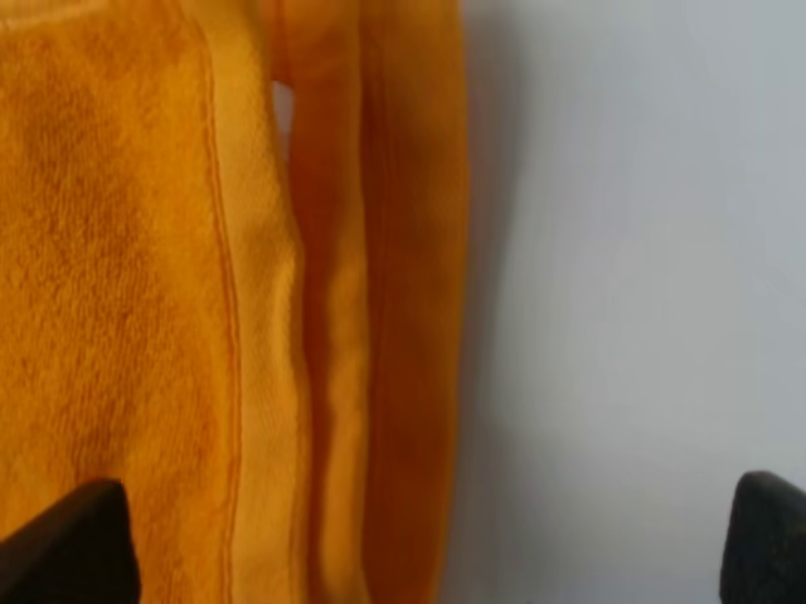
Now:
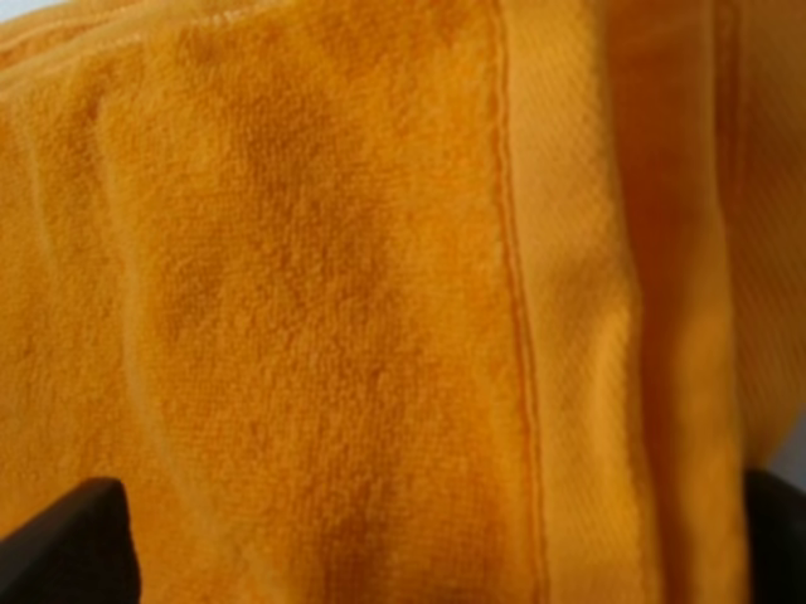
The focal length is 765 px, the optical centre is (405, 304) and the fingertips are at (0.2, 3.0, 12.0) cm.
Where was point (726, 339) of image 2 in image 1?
[360, 282]
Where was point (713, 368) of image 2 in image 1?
[350, 301]
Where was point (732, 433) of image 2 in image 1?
[362, 345]
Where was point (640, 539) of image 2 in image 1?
[297, 415]
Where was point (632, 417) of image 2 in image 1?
[295, 333]
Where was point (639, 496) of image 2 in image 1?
[298, 386]
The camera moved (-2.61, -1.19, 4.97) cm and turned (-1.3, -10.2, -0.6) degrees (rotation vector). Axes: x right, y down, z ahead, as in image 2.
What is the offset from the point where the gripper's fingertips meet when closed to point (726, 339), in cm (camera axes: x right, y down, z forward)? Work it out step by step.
Same point in image 1: (360, 282)
Lens distortion: small
Corrected for the turn = (360, 282) rotated by (1.3, 10.2, 0.6) degrees = (497, 265)
Disparity in x = 497 - 726 = -229 px
Pixels from centre = 497 - 405 = 92 px
Depth = (focal length * move right - pixels from centre * move ahead) / disparity = (765 * (-2.61) - 92 * 4.97) / (-229) = (-1996.65 - 457.24) / (-229) = -2453.89 / (-229) = 10.7 cm
Right of the camera = (x - centre x) * depth / focal length = (726 - 405) * 10.7 / 765 = 4.5 cm
Down from the camera = (y - centre y) * depth / focal length = (339 - 304) * 10.7 / 765 = 0.5 cm
Offset = (right, down, depth) - fingertips = (4.5, 0.5, 10.7) - (0.2, 3.0, 12.0) = (4.3, -2.5, -1.3) cm
Is that point where the fingertips would close? no
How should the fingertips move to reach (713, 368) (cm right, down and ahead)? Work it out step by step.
Same point in image 1: (350, 301)
Lens distortion: small
Corrected for the turn = (350, 301) rotated by (1.3, 10.2, 0.6) degrees = (487, 284)
Disparity in x = 487 - 713 = -226 px
Pixels from centre = 487 - 405 = 82 px
Depth = (focal length * move right - pixels from centre * move ahead) / disparity = (765 * (-2.61) - 82 * 4.97) / (-226) = (-1996.65 - 407.54) / (-226) = -2404.19 / (-226) = 10.6 cm
Right of the camera = (x - centre x) * depth / focal length = (713 - 405) * 10.6 / 765 = 4.3 cm
Down from the camera = (y - centre y) * depth / focal length = (368 - 304) * 10.6 / 765 = 0.9 cm
Offset = (right, down, depth) - fingertips = (4.3, 0.9, 10.6) - (0.2, 3.0, 12.0) = (4.1, -2.1, -1.4) cm
Is that point where the fingertips would close? no
